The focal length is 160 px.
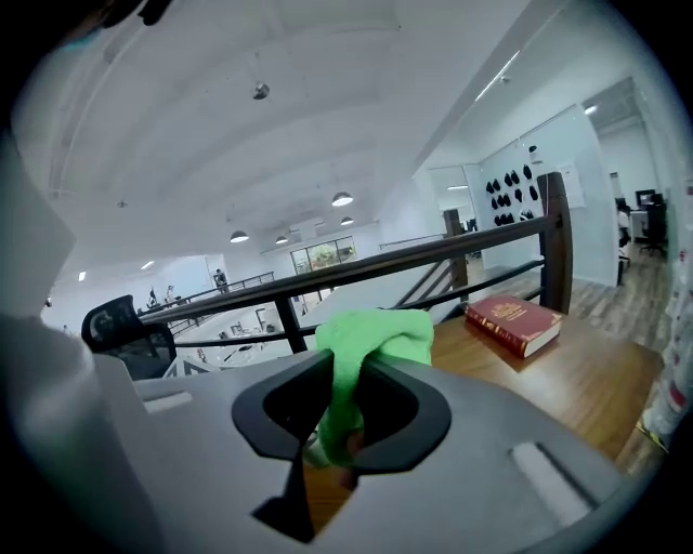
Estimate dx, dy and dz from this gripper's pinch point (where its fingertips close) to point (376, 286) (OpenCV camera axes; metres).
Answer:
(0.369, 0.141, 1.945)

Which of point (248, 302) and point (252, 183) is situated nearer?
point (248, 302)

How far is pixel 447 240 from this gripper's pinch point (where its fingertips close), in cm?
62.6

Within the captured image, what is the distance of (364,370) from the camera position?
90 millimetres

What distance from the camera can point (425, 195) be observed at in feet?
8.735

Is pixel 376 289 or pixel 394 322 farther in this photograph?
pixel 376 289

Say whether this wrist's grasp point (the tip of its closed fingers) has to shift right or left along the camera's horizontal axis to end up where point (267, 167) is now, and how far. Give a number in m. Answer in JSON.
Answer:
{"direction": "left", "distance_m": 1.794}

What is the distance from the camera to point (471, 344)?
37.1 cm

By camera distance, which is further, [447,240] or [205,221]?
[205,221]

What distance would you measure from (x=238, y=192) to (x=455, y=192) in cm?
514.6

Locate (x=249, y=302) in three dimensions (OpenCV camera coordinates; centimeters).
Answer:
(-40.7, 13.1, 61.4)

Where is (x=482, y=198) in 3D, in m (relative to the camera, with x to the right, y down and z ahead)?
(2.871, -1.547, 2.743)

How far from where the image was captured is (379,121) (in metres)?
2.459

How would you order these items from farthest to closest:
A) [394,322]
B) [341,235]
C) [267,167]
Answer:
[341,235] > [267,167] > [394,322]

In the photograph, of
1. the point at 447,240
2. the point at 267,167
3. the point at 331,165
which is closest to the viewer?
the point at 447,240

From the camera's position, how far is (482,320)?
0.402 metres

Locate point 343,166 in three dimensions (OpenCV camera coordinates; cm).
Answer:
(-10.4, -275.0, 386.2)

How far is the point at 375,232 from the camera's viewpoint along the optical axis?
6058 mm

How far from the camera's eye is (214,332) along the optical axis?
3.612 m

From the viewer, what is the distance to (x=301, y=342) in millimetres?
639

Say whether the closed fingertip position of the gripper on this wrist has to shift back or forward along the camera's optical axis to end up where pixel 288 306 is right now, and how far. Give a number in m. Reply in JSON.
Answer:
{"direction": "forward", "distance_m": 0.519}

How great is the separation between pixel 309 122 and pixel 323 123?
10.44 inches

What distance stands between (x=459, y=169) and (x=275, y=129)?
3.672 m

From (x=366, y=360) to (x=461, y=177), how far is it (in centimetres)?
410.7

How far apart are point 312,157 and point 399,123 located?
2088 millimetres

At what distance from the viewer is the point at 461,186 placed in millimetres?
2790

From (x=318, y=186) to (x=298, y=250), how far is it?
280.7 cm
